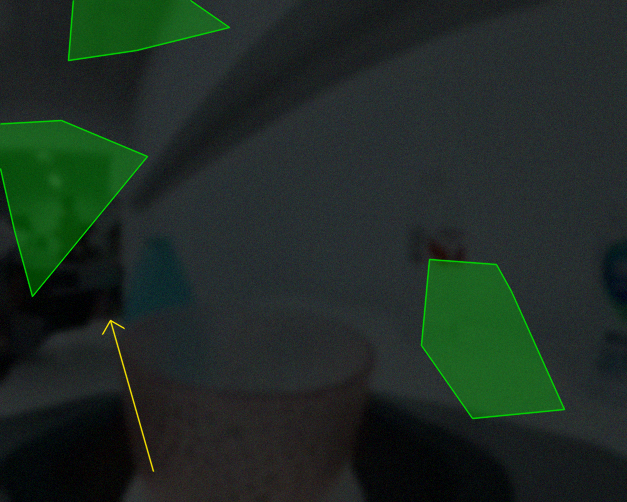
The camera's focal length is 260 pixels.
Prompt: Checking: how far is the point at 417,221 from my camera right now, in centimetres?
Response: 32.0 centimeters

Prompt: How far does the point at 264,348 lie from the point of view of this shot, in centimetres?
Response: 9.7 centimeters

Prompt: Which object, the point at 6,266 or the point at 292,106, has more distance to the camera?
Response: The point at 292,106

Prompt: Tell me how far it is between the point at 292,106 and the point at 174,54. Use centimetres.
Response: 114.7 centimeters

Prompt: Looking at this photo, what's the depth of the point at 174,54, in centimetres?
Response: 125.5 centimeters

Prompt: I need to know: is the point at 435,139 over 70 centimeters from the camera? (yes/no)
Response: No

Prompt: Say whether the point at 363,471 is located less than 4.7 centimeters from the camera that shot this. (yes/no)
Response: No

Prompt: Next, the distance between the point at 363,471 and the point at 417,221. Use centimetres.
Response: 29.1 centimeters

